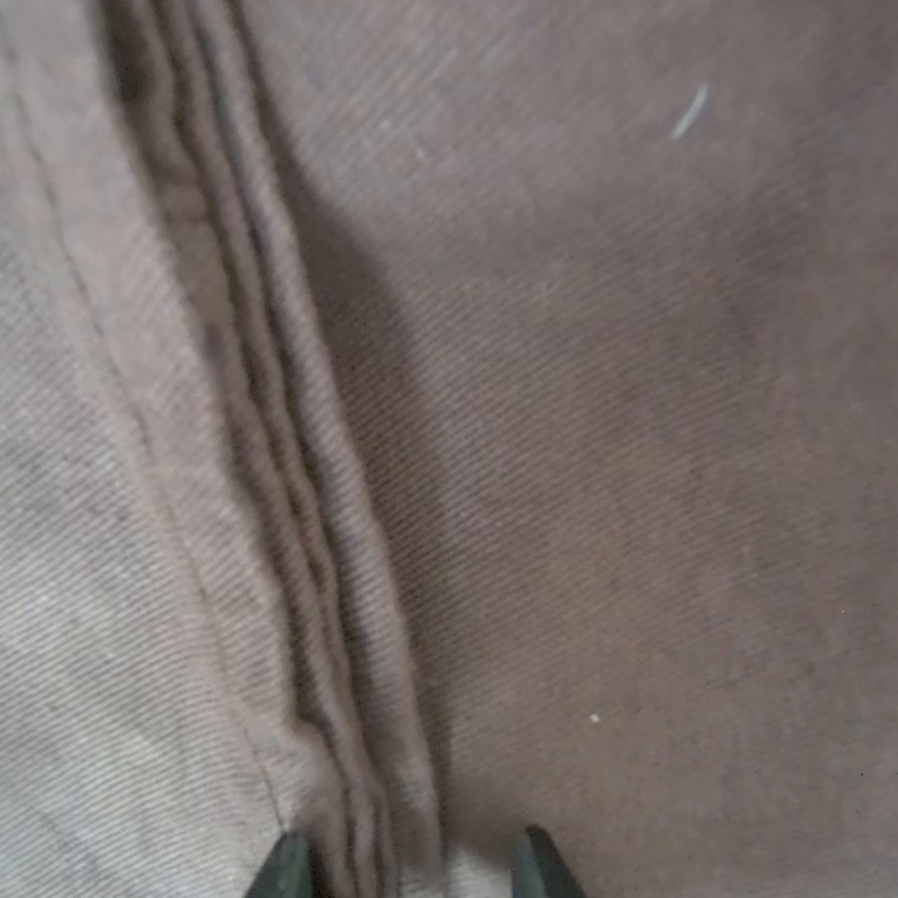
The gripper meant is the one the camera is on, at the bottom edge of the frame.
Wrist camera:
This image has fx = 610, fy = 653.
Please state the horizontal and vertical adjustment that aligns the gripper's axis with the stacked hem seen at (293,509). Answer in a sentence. Go 1.4 centimeters to the left and 5.1 centimeters up.
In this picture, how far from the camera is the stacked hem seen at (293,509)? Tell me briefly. Around 8.3 centimeters.
